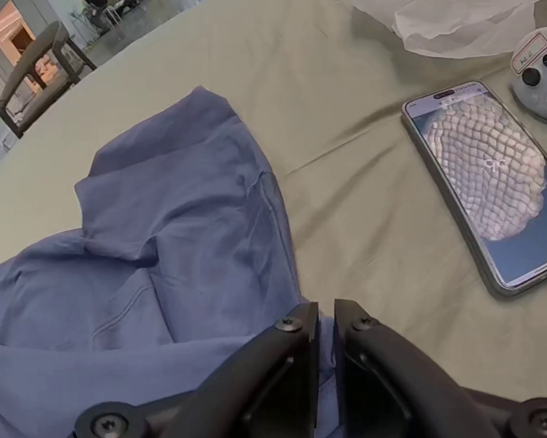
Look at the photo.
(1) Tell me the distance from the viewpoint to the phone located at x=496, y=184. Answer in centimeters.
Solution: It's 14.0 cm away.
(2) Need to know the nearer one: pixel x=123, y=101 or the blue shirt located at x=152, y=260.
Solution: the blue shirt located at x=152, y=260
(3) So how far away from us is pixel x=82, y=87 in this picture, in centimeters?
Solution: About 69.4 cm.
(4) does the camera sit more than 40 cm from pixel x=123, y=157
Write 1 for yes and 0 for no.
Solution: 0
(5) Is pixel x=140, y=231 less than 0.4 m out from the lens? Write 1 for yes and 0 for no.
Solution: 1
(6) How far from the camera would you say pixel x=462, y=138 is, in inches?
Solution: Roughly 6.4 in.
